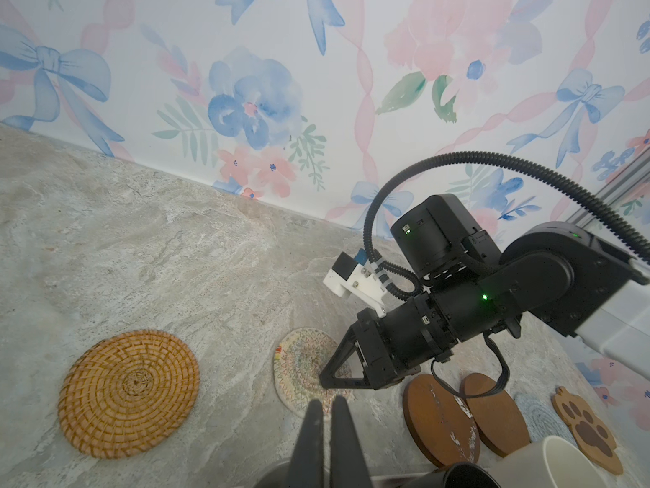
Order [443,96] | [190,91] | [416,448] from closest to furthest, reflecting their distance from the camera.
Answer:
[416,448] < [190,91] < [443,96]

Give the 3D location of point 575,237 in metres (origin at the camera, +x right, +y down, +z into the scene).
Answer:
(0.177, -0.004, 0.201)

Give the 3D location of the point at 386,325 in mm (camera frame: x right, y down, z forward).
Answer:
(62, 78, 284)

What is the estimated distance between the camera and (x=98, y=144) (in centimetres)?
46.7

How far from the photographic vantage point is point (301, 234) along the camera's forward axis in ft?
1.720

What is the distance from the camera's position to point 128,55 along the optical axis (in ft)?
1.328

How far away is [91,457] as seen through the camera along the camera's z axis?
0.213 metres

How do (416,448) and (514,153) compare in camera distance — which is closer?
(416,448)

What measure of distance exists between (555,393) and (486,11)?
2.041ft

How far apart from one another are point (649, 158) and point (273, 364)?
2.842ft

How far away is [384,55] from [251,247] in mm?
351

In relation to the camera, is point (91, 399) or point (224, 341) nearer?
point (91, 399)

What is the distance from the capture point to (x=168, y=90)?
0.438m

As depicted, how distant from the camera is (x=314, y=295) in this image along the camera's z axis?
1.422 feet

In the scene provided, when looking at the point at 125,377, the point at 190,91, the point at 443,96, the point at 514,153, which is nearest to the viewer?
the point at 125,377

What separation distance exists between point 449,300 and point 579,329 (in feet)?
0.295

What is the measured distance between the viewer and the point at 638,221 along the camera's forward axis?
2.058 ft

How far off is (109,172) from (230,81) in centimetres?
22.6

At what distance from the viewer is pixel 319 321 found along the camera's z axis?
0.400 metres

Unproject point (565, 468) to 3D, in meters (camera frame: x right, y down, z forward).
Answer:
(0.255, 0.222, 0.292)

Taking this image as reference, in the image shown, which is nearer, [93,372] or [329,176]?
[93,372]

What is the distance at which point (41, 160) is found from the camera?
390 millimetres

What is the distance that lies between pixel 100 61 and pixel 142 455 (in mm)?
473
